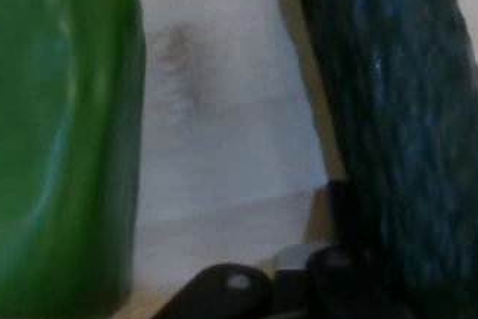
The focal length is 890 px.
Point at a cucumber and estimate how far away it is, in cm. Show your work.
Pixel: (391, 43)
Edges: (318, 61), (466, 29)
Size in the image = sqrt((466 - 318)^2 + (61 - 29)^2) = 151 px
Physical size ≈ 2.8 cm
Distance from the camera = focal length * physical size / size in the image = 890 * 2.8 / 151 = 16.5 cm
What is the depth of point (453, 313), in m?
0.150
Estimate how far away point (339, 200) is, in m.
0.167
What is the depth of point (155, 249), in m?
0.213
